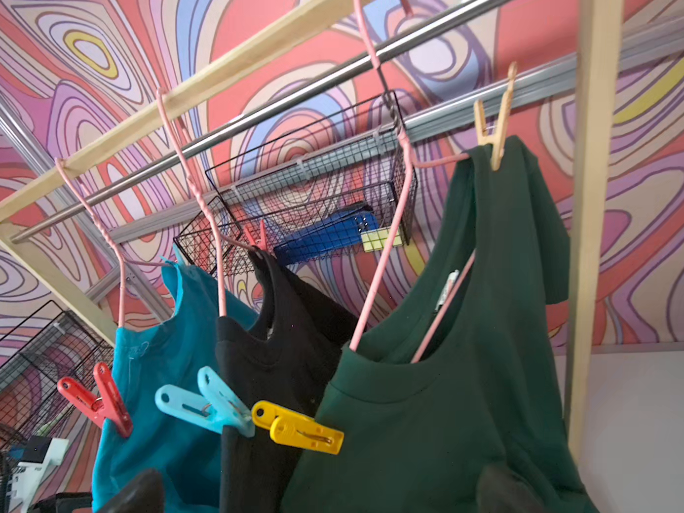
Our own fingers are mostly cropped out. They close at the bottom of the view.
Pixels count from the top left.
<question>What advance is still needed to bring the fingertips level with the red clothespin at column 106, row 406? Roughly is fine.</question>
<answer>11 centimetres</answer>
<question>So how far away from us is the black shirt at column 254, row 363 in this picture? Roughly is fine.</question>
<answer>23 centimetres</answer>
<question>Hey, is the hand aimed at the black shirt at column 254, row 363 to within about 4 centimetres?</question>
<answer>No</answer>
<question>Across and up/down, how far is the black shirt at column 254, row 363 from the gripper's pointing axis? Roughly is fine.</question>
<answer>Left: 5 centimetres / down: 5 centimetres</answer>
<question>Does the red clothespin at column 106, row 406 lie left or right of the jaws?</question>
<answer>Left</answer>
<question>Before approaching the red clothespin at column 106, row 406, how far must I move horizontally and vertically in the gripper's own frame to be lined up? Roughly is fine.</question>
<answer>Left: 15 centimetres / down: 7 centimetres</answer>
